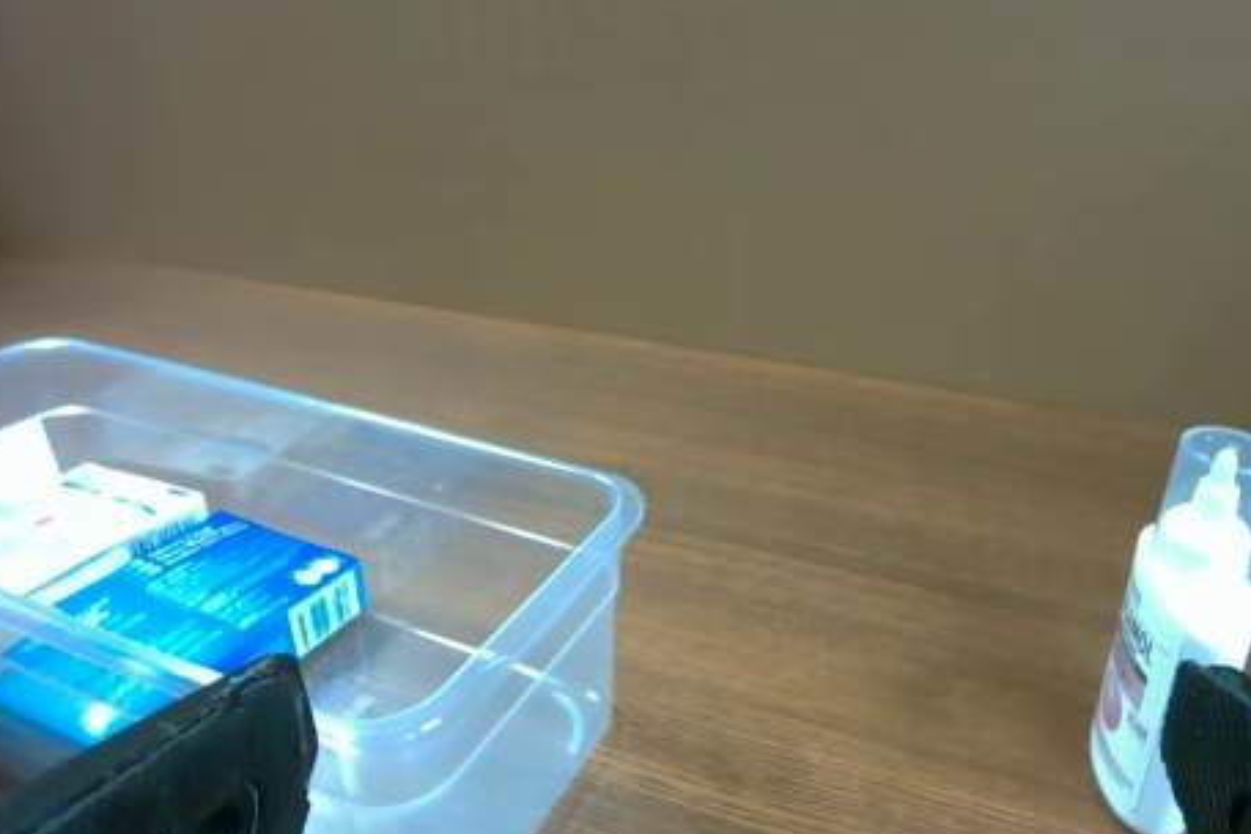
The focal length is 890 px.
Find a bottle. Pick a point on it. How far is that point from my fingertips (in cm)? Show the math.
Where the fingertips would meet: pixel (760, 702), depth ≈ 9.5 cm
Bottle: pixel (1189, 621), depth ≈ 26.6 cm
Ahead = object depth - fingertip depth = 26.6 - 9.5 = 17.1 cm
Right of the fingertips ≈ 12.8 cm
Down from the fingertips ≈ 3.9 cm
Distance = sqrt(ahead^2 + right^2 + down^2) = sqrt(17.1^2 + 12.8^2 + 3.9^2) = 21.7 cm
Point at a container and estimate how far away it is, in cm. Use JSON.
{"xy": [462, 678], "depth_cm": 21.6}
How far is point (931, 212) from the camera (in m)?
0.59
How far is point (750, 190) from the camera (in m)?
0.62
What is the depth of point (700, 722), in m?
0.34
